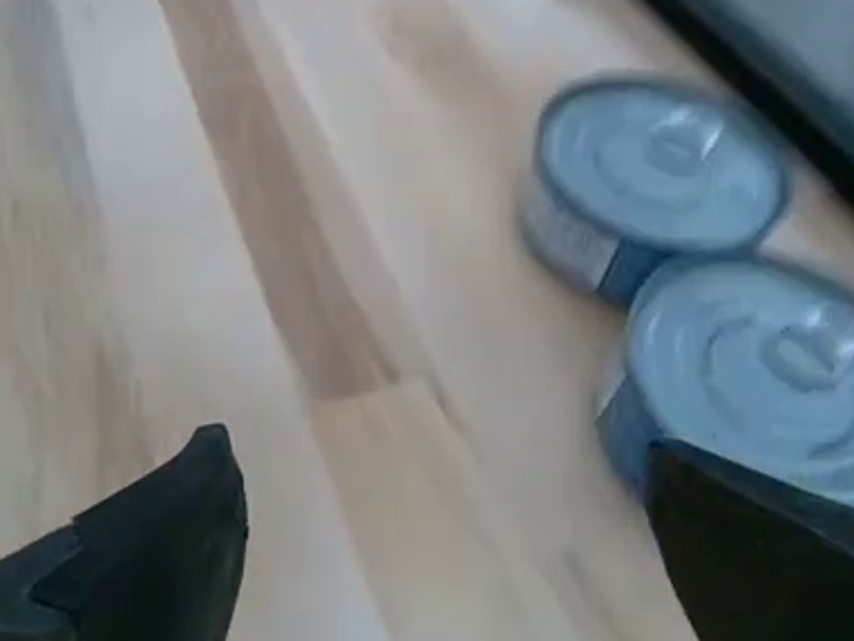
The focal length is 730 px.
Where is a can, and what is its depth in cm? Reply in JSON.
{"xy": [658, 188], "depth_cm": 23.0}
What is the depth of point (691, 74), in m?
0.331
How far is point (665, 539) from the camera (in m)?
0.101
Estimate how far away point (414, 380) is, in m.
0.218
